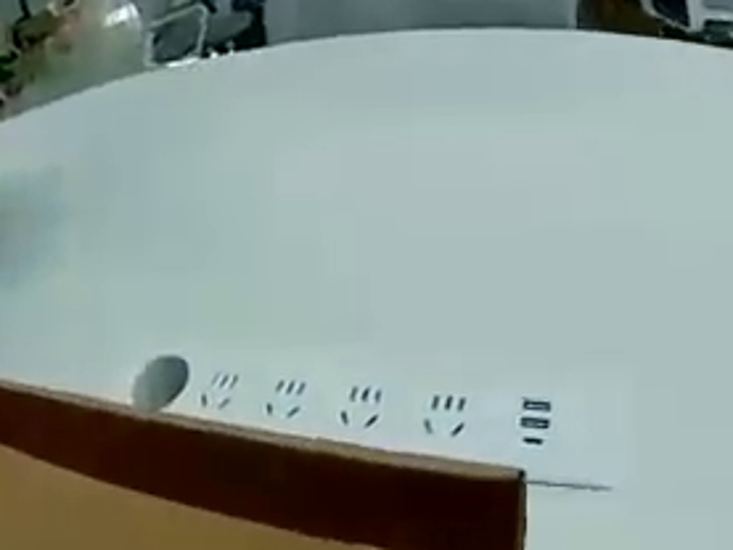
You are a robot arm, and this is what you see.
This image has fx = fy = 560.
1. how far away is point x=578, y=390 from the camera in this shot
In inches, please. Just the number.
10.0
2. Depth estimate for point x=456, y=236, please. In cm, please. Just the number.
35.8
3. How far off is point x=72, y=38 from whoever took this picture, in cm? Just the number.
427.8
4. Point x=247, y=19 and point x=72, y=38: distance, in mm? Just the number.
2858
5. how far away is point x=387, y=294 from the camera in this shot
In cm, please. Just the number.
32.8
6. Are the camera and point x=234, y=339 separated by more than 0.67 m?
no
